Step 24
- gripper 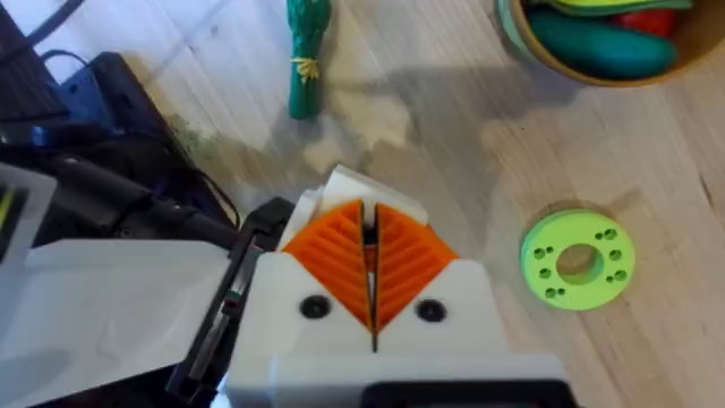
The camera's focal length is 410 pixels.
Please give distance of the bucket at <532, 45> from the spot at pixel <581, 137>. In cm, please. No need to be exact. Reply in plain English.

Straight-line distance, the bucket at <532, 45> to the spot at pixel <581, 137>: 13 centimeters.

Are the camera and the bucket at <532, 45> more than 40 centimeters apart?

No

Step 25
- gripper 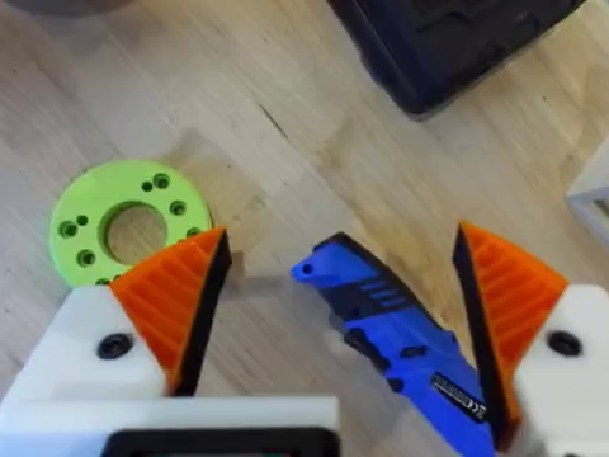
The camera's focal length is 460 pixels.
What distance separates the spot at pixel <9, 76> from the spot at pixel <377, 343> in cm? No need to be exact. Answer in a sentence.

Measured in 3D, the distance from the spot at pixel <9, 76> to the spot at pixel <377, 343> is 28 centimeters.

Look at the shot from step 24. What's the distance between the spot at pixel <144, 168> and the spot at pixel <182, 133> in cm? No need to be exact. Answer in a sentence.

The real-world distance between the spot at pixel <144, 168> and the spot at pixel <182, 133> is approximately 7 centimeters.

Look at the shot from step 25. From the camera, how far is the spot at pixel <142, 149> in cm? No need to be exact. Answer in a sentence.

The camera sees the spot at pixel <142, 149> at a depth of 30 centimeters.

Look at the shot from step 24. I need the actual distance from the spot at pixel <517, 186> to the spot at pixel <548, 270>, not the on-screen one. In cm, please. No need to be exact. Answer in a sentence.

The 3D distance between the spot at pixel <517, 186> and the spot at pixel <548, 270> comes to 8 centimeters.

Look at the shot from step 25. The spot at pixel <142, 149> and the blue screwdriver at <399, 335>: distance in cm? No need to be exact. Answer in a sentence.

The straight-line distance between the spot at pixel <142, 149> and the blue screwdriver at <399, 335> is 20 centimeters.

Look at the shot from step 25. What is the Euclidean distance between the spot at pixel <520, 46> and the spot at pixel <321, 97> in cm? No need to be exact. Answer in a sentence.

As the crow flies, the spot at pixel <520, 46> to the spot at pixel <321, 97> is 14 centimeters.

